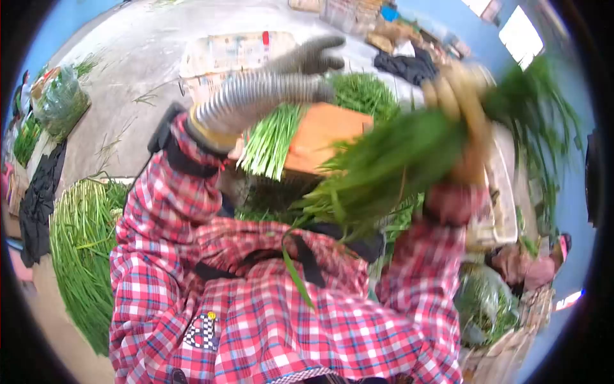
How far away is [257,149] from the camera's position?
633 mm

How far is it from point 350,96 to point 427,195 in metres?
1.094

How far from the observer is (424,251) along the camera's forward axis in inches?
8.61

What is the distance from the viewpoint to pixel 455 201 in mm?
171

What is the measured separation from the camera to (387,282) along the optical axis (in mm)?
264

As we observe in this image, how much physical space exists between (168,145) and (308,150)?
54.3 cm

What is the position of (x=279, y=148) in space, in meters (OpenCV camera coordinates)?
(-0.079, -0.112, 0.671)

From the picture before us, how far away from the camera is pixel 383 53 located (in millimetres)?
1825

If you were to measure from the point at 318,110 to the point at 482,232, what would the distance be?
97.4cm

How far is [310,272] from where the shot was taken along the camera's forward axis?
314 mm

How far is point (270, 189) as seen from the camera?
87.7cm

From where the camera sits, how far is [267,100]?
0.489 feet

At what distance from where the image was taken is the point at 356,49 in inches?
70.22

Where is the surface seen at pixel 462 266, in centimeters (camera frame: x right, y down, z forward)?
(91.4, 48.6, 75.2)

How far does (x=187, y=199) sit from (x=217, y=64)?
1.208 m

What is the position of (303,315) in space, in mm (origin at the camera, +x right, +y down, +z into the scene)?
(1, 150, 183)
